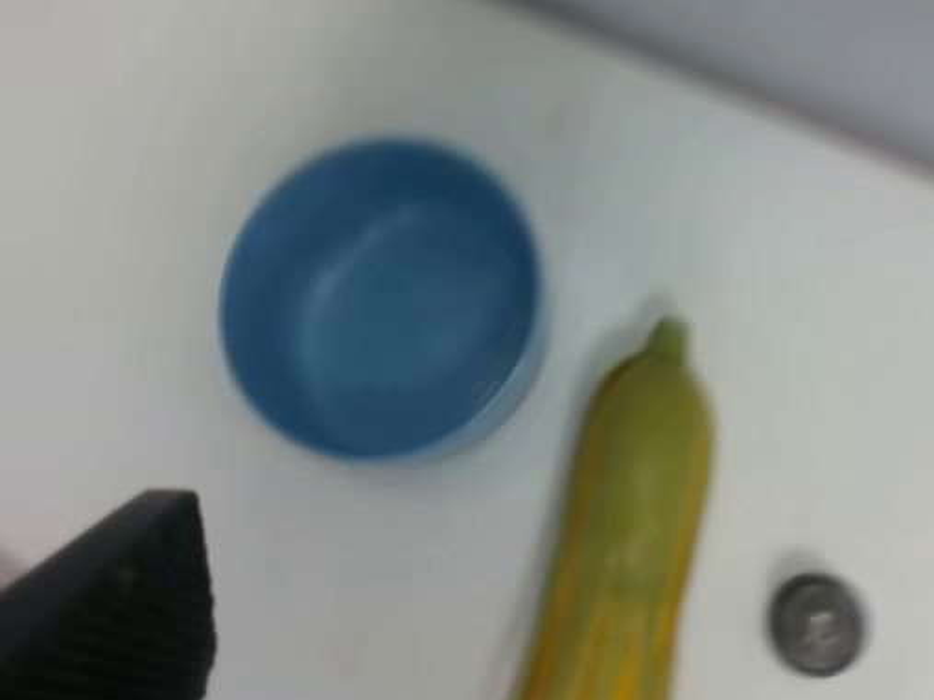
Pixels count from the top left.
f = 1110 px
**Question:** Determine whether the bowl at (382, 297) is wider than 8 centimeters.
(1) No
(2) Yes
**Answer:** (2)

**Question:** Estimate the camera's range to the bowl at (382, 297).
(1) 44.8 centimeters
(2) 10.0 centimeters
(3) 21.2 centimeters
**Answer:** (1)

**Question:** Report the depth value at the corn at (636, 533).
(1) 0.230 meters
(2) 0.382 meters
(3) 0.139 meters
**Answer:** (2)

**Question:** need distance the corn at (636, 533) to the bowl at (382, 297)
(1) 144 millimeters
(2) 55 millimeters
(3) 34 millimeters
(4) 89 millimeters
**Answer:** (1)

